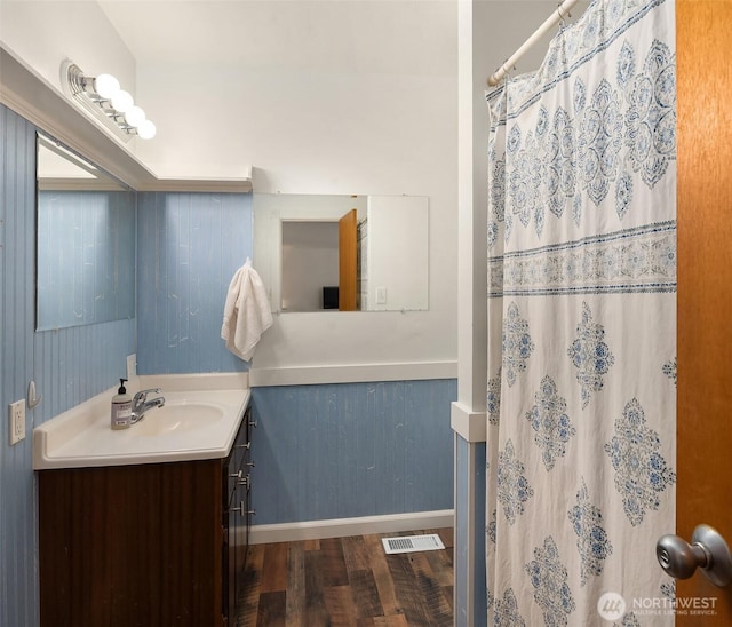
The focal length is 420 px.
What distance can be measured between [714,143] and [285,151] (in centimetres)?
216

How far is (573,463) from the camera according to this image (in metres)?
0.95

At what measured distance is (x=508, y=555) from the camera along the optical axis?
1.19m

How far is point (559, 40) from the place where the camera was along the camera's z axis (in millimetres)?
1002

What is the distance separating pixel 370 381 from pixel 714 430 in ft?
6.55

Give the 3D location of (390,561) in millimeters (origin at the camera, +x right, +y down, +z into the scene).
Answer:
(129, 1300, 2180)

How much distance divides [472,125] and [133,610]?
1.95 metres

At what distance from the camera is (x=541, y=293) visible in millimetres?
1058

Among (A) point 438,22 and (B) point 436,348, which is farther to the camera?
(B) point 436,348

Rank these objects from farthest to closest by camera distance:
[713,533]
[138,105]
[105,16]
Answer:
1. [138,105]
2. [105,16]
3. [713,533]

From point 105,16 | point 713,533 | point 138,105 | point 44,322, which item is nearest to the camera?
point 713,533

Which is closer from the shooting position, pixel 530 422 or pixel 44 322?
pixel 530 422

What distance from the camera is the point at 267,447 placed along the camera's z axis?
2.36 m

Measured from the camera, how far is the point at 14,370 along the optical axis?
47.8 inches

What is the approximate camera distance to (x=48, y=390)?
141 cm

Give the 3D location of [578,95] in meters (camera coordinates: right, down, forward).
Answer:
(0.48, -0.50, 0.94)

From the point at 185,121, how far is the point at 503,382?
83.8 inches

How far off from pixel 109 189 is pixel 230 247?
62cm

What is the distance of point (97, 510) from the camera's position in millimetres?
1342

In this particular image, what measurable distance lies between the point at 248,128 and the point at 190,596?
2180 millimetres

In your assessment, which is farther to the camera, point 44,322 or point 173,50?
point 173,50

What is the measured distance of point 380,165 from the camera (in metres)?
2.44

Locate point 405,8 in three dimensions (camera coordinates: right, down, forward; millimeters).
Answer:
(177, -1369, 1864)
